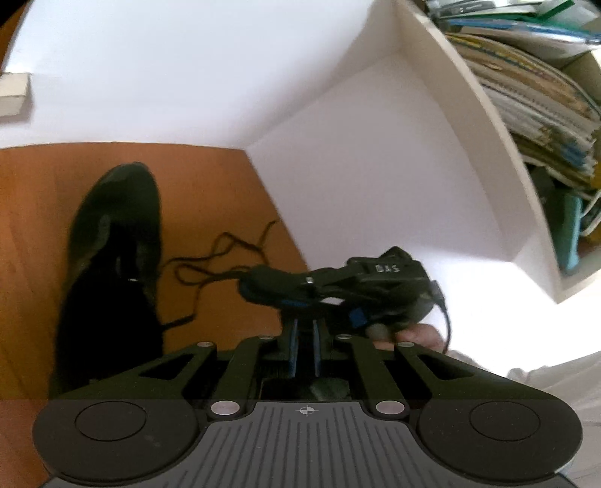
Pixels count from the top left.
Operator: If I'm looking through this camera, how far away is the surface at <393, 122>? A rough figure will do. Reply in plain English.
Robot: It's about 54 cm away.
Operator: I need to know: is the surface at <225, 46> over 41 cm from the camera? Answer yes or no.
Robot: no
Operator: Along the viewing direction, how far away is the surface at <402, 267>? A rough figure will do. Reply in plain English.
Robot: 21 cm or so.
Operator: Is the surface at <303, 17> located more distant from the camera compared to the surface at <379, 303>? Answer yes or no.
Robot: yes
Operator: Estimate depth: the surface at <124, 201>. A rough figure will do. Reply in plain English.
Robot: It's 23 cm away.
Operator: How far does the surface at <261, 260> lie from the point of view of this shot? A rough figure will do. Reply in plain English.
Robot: That's 53 cm.
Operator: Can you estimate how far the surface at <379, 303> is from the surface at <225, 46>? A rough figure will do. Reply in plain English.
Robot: Straight line: 35 cm.
